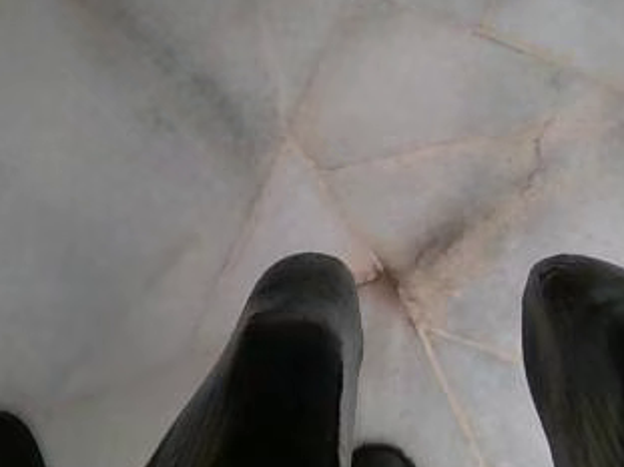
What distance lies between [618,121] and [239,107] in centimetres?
31.3

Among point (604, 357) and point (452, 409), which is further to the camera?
point (452, 409)

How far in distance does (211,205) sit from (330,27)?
182 mm

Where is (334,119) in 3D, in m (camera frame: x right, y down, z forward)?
(0.020, -0.095, 0.672)

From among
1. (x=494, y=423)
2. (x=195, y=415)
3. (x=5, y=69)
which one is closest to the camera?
(x=195, y=415)

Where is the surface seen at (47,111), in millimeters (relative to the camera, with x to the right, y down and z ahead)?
(-227, -105, 695)

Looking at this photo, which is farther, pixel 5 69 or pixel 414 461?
pixel 5 69

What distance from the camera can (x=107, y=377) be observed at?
26.00 inches

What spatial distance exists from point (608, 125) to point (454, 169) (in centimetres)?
13.1

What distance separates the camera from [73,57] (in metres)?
0.700

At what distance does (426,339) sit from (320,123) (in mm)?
198

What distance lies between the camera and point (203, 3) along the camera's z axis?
69.6 cm

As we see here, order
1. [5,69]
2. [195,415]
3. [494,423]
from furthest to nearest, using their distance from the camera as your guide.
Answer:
1. [5,69]
2. [494,423]
3. [195,415]

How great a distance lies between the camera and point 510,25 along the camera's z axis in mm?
673

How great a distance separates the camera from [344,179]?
66.5 cm

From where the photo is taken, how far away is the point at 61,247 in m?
0.678

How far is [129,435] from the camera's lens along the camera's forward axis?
652 millimetres

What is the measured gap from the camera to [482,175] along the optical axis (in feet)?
2.153

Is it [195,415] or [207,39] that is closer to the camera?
[195,415]

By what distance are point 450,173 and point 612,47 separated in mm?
173

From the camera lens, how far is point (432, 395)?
0.632 meters

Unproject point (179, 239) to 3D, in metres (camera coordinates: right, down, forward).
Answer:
(-0.108, 0.005, 0.670)

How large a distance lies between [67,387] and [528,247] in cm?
39.1
